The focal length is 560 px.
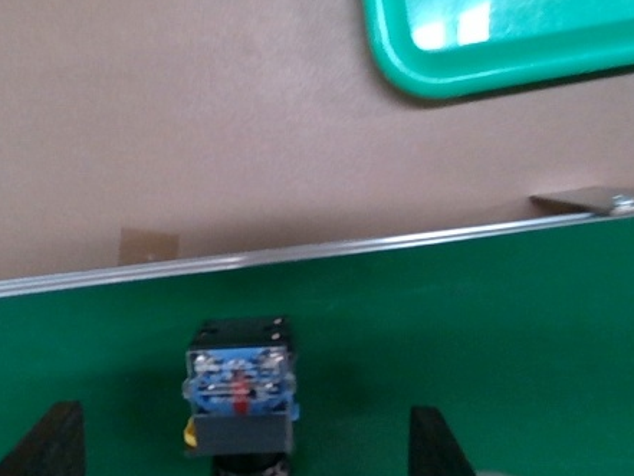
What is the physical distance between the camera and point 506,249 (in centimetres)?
20.5

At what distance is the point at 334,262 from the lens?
205mm

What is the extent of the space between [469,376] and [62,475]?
0.464 feet

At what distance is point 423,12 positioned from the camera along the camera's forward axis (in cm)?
25.6

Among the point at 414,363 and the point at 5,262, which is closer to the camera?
the point at 414,363

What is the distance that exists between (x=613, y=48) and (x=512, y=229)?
0.101 metres

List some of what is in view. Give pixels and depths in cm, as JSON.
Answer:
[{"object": "green-capped button", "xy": [242, 424], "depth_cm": 17.0}]

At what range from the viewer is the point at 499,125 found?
10.51 inches

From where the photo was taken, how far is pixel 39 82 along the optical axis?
260 mm

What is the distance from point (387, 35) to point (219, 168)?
0.327 ft

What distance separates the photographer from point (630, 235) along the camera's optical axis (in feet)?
0.672

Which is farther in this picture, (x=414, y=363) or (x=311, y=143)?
(x=311, y=143)

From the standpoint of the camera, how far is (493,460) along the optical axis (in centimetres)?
21.6

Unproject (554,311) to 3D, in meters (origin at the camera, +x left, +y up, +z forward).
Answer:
(-0.086, -0.027, 0.208)

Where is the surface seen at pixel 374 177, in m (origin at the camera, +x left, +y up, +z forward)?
(-0.027, 0.029, 0.270)

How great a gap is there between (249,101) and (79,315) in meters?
0.125

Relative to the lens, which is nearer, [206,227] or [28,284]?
[28,284]

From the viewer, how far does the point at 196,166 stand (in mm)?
268
